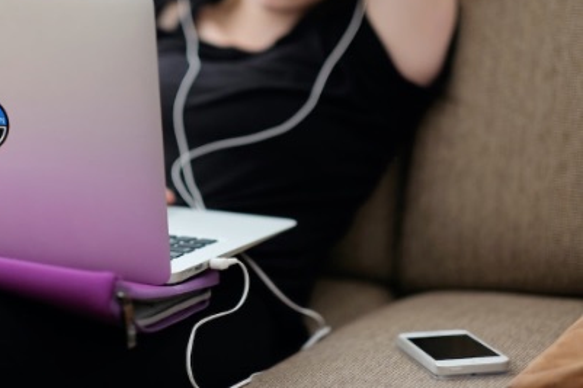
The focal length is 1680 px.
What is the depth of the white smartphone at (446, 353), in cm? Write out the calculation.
Edge pixels: (397, 337), (508, 369)
Real size across the line of sight: about 9.8 cm
Size in the image = sqrt((508 - 397)^2 + (369 - 337)^2) = 116 px
Depth = focal length * real size / size in the image = 1680 * 9.8 / 116 = 141.9 cm
